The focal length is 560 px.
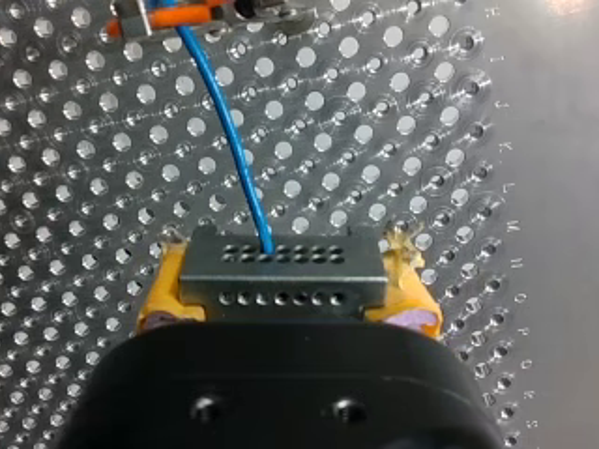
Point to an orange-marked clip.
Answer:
(167,19)

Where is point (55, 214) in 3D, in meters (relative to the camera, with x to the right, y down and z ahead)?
(-0.133, -0.006, 0.306)

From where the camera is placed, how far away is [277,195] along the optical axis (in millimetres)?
292

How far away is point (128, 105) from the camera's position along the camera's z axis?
281mm

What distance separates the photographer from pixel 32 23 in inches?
10.69

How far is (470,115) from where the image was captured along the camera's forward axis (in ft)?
0.95

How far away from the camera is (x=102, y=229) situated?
0.30m

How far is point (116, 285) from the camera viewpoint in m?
0.32

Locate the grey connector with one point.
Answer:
(281, 264)

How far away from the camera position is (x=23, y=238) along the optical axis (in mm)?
311

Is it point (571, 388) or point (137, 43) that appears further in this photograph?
point (571, 388)

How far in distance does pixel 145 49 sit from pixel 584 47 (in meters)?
0.21

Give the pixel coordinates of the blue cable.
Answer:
[229,131]

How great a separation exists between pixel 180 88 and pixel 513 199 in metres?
0.18

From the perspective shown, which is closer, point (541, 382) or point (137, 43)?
point (137, 43)

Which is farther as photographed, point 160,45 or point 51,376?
point 51,376

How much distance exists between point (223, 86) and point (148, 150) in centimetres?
5.1

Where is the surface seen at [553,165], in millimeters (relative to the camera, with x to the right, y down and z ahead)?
(129, -30, 293)

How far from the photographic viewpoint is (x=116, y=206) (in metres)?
0.30

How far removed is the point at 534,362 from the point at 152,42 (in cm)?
27.4
